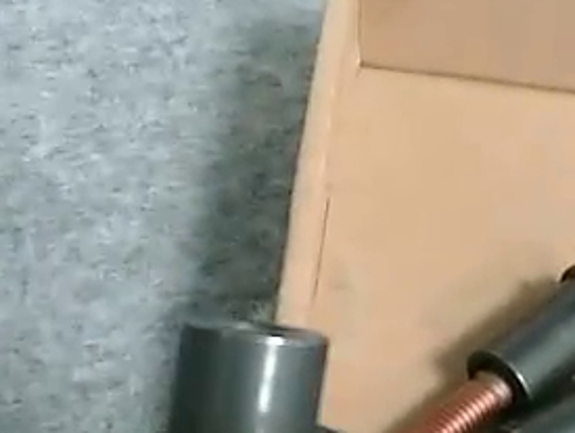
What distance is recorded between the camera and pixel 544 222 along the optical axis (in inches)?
9.34

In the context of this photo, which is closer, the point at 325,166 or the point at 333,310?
the point at 325,166

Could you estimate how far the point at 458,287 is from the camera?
221 mm

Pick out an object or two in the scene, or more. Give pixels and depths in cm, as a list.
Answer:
- cardboard box (308, 226): 18.1 cm

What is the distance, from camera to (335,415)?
19.7 centimetres

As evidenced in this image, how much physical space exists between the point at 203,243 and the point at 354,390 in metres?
0.053

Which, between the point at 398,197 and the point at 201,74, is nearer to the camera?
the point at 398,197

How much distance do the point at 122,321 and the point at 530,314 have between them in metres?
0.090

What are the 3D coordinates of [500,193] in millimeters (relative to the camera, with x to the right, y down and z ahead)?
(55, -6, 243)

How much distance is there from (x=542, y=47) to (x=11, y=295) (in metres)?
0.152

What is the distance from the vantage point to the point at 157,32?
278 millimetres

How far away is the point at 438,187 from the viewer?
0.242 metres

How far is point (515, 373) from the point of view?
190 mm

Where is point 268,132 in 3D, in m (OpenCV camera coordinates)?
(-0.005, -0.022, 0.253)

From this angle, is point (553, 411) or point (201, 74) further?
point (201, 74)

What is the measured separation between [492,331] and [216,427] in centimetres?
12.4

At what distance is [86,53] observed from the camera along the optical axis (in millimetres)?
269

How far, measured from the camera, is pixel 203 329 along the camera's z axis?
10.5 cm
